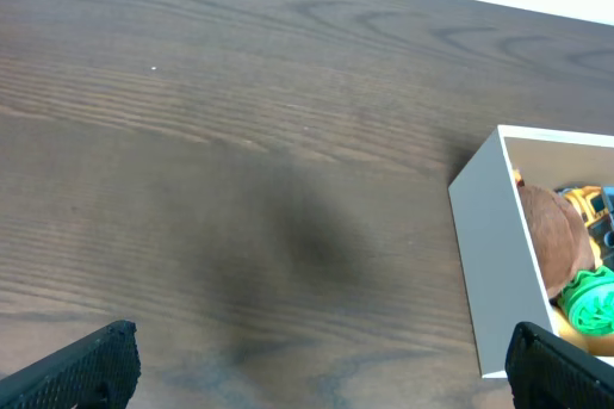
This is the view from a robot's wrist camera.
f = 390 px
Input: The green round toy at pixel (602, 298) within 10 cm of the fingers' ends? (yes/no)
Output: No
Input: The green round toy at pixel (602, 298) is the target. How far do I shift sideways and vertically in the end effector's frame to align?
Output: Right 20.8 cm / down 11.1 cm
